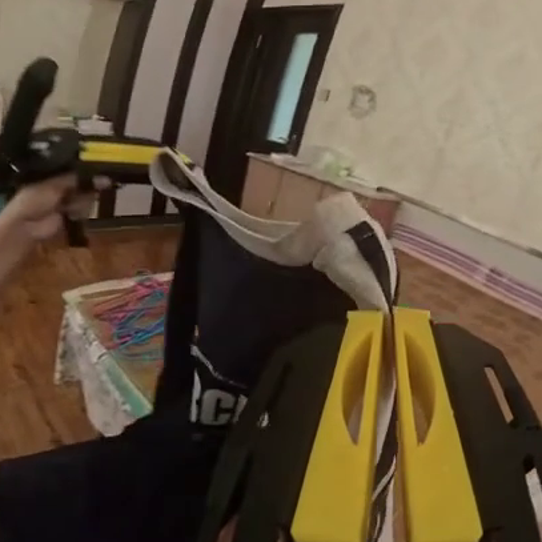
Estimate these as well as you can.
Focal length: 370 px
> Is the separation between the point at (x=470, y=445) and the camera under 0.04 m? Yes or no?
no
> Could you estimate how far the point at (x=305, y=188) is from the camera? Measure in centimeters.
approximately 239 cm
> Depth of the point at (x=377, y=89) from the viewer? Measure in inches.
approximately 94 in
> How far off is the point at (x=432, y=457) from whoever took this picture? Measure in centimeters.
approximately 6 cm
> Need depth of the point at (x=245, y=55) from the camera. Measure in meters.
approximately 3.21 m
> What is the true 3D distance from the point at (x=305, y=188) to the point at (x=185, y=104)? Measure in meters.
approximately 1.56 m
